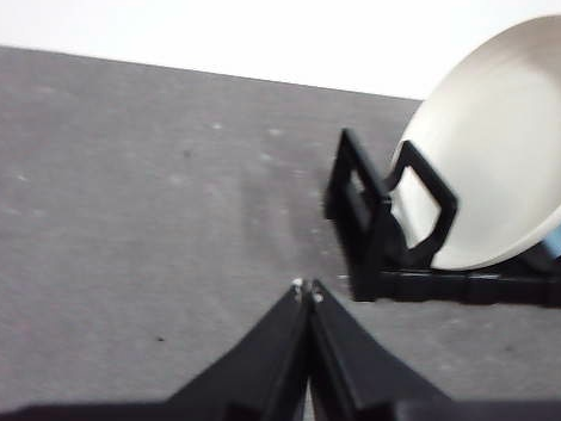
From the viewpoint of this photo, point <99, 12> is 70.9 centimetres away.
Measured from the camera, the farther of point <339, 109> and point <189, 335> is point <339, 109>.
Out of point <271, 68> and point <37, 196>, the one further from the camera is point <271, 68>.
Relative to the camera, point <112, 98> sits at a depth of 61.0 centimetres.
